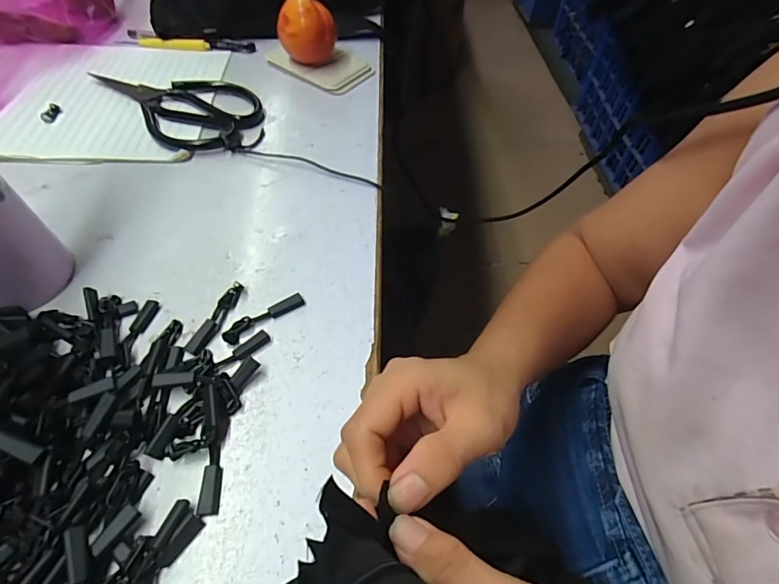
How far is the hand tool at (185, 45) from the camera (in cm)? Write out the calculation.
Edge pixels: (115, 41), (255, 47)
Physical span parallel to the image plane ≈ 15.2 cm
Apparent span = sqrt((255 - 115)^2 + (47 - 41)^2) = 140 px
Focal length ≈ 430 px
Depth = focal length * physical span / apparent span = 430 * 15.2 / 140 = 46.7 cm
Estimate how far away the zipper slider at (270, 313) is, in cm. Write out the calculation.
Edge pixels: (223, 340), (301, 295)
Physical span parallel to the image plane ≈ 5.9 cm
Apparent span = sqrt((301 - 223)^2 + (340 - 295)^2) = 90 px
Depth = focal length * physical span / apparent span = 430 * 5.9 / 90 = 28.2 cm
